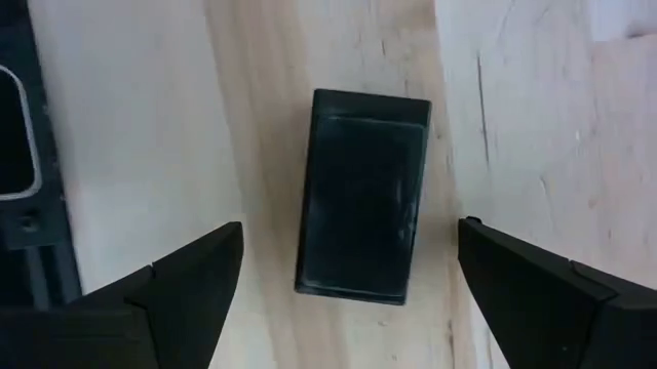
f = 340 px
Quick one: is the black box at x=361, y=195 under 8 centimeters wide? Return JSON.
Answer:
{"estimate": true}
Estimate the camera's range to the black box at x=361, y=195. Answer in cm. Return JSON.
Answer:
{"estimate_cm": 9.6}
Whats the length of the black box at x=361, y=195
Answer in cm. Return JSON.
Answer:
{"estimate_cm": 6.0}
